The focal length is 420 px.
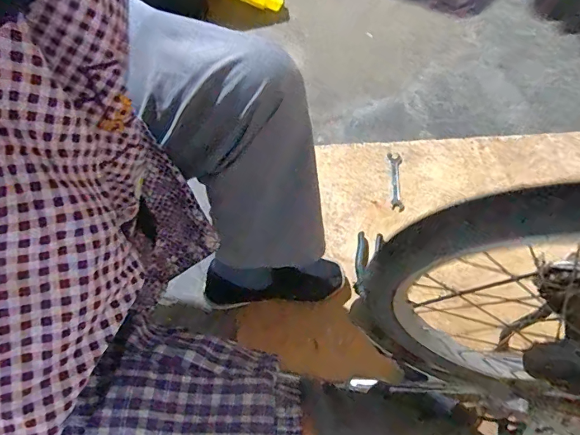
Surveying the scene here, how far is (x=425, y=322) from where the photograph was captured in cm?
54.0

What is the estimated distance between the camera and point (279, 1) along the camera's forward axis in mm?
1281

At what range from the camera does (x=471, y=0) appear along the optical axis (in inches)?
8.80

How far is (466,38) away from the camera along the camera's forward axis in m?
1.265

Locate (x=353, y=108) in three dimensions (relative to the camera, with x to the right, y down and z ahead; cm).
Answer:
(16.6, -28.5, 109.9)

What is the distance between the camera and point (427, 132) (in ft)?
3.503

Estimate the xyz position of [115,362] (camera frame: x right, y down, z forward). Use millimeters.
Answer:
(-122, 102, 299)

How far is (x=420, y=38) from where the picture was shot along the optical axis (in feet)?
4.186

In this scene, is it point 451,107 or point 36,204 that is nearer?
point 36,204

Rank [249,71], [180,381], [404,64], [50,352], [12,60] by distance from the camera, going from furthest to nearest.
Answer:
1. [404,64]
2. [249,71]
3. [180,381]
4. [50,352]
5. [12,60]

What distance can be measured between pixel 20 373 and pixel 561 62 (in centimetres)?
143.1

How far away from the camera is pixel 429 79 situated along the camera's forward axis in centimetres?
116.6

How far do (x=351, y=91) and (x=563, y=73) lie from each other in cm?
60.6

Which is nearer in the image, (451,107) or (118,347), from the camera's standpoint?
(118,347)

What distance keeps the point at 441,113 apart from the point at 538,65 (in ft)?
1.206

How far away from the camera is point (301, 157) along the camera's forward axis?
567 mm

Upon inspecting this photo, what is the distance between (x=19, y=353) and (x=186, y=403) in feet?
0.407

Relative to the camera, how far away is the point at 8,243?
0.577ft

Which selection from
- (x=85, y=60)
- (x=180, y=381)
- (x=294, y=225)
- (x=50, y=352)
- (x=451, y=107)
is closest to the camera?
(x=50, y=352)

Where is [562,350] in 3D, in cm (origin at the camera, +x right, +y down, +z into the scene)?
(25.5, 12.5, 38.9)

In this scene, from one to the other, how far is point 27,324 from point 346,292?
26.17 inches

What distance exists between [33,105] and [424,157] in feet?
3.033

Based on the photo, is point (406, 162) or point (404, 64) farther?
point (404, 64)
